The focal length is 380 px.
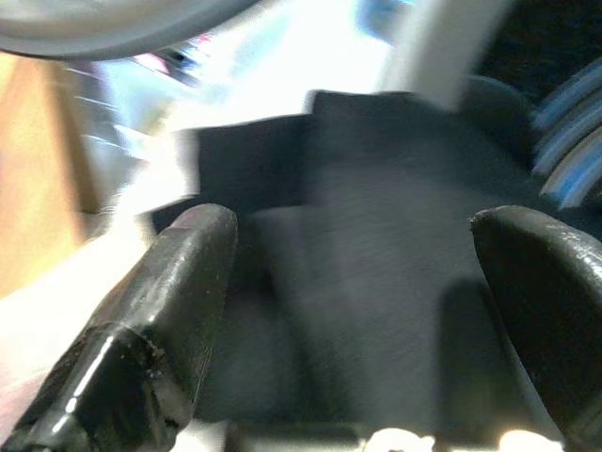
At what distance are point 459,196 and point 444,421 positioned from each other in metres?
0.061

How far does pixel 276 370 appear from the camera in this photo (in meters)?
0.092

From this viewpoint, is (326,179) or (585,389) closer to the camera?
(585,389)

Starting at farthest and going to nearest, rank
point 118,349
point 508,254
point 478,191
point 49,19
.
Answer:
point 49,19
point 478,191
point 508,254
point 118,349

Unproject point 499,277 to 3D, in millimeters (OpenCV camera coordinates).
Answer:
(47, 13, 89)

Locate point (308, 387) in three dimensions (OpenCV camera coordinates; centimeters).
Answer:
(0.2, 4.0, 9.0)

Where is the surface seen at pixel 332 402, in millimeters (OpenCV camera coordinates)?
(7, 42, 88)

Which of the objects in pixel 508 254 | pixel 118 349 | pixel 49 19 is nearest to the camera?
pixel 118 349

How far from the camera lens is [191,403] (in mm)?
68

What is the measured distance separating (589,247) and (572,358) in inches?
0.80

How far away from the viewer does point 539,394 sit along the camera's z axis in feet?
0.249

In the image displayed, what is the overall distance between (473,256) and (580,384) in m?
0.039

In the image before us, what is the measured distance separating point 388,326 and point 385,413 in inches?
0.82

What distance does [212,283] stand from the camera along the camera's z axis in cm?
7.5

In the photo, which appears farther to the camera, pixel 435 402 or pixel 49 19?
pixel 49 19

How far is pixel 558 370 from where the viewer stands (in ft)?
0.231

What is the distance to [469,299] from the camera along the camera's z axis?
95 millimetres

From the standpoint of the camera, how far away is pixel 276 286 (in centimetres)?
10.2

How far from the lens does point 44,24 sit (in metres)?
0.181

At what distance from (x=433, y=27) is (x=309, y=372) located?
0.156 meters

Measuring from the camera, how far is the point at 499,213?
0.293ft

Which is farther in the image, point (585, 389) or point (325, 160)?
point (325, 160)

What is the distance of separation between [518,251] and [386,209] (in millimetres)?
36
